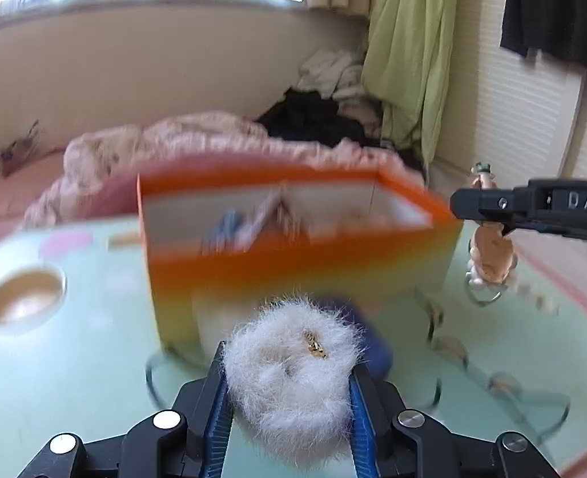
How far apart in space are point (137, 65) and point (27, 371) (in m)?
1.207

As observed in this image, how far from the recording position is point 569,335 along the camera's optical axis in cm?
23.1

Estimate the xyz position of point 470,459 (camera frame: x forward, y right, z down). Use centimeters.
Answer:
(6.2, 4.2, 5.0)

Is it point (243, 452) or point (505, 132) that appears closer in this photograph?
point (243, 452)

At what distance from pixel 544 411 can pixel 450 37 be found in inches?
43.93

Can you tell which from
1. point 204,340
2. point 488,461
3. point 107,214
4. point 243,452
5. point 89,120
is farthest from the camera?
point 89,120

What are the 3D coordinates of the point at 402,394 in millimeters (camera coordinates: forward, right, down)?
(177, 62, 86)

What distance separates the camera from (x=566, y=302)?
0.906 ft

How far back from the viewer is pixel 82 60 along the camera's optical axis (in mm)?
954

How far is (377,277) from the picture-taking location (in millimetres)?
232

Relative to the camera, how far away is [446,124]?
1.084 m

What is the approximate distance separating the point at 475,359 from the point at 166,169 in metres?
0.371

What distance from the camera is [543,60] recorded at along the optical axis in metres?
0.712

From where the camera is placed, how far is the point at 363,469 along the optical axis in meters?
0.072

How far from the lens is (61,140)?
1044 mm

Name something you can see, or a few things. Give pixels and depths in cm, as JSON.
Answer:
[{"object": "mint table", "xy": [2, 395], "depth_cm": 13.1}, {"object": "box", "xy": [288, 275], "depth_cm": 19.6}, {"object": "white fluffy ball", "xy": [282, 355], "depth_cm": 10.5}]

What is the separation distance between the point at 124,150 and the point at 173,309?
1.858 ft

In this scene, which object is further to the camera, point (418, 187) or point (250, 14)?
point (250, 14)
